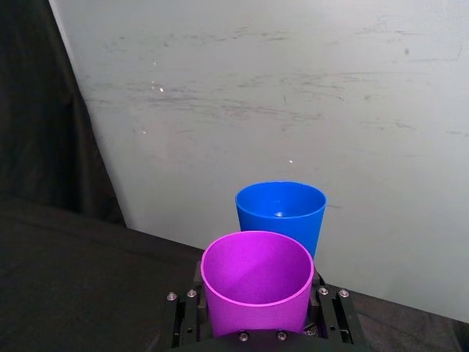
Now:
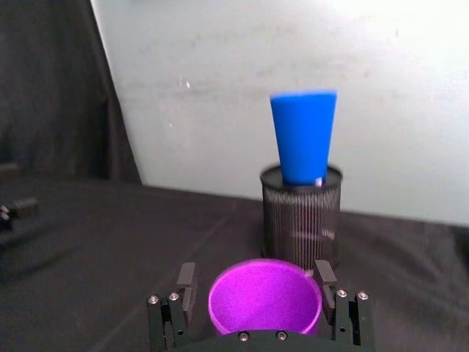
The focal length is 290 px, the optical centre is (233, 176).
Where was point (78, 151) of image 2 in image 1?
[37, 164]
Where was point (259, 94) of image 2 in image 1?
[242, 109]
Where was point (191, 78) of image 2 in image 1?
[165, 83]
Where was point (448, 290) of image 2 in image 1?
out of view
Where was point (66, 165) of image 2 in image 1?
[24, 181]
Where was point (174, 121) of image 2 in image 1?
[148, 129]
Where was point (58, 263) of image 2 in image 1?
out of view
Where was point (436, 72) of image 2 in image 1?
[451, 103]
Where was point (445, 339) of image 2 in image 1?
out of view
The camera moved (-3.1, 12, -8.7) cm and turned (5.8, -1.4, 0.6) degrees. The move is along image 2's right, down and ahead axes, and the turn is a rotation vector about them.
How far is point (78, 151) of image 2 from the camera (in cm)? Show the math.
Match in image 1: (37, 164)
Lens distortion: small
With the camera's turn undone = (37, 164) rotated by (-5.8, 1.4, -0.6) degrees = (47, 195)
Shift in y = 195 − 151 = 44 px
Pixels from centre = 195 − 176 = 19 px
Depth = (focal length × move down − pixels from centre × move ahead) / shift = (290 × 12 − 19 × (-8.7)) / 44 = (3480 − (-165.3)) / 44 = 3645.3 / 44 = 82.8 cm
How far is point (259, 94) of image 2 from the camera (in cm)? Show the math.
Match in image 1: (242, 109)
Lens distortion: small
With the camera's turn undone = (242, 109) rotated by (-5.8, 1.4, -0.6) degrees = (248, 139)
Shift in y = 139 − 94 = 45 px
Pixels from centre = 139 − 176 = -37 px
Depth = (focal length × move down − pixels from centre × move ahead) / shift = (290 × 12 − (-37) × (-8.7)) / 45 = (3480 − 321.9) / 45 = 3158.1 / 45 = 70.2 cm
